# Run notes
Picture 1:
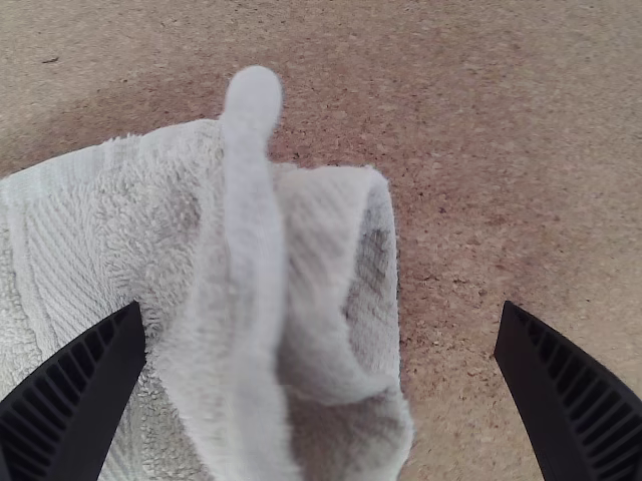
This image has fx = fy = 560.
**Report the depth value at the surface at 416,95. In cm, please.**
About 13.1 centimeters

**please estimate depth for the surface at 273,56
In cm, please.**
About 13.3 centimeters

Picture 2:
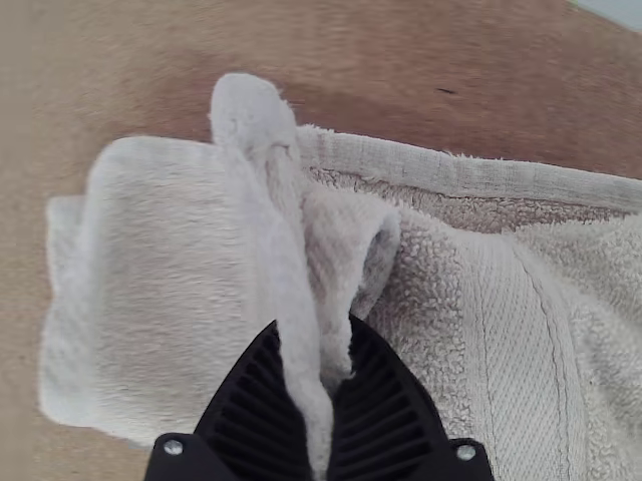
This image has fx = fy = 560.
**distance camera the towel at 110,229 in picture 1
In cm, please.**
About 12.9 centimeters

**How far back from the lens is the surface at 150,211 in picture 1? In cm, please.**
About 12.8 centimeters

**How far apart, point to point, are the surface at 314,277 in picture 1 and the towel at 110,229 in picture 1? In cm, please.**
About 5.3 centimeters

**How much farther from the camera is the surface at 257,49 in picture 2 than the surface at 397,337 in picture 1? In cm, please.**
6.1 centimeters

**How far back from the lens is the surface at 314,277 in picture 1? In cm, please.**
About 12.4 centimeters

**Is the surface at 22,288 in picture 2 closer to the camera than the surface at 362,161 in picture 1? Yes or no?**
No

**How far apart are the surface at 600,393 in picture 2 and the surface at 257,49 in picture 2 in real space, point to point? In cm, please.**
About 17.0 centimeters

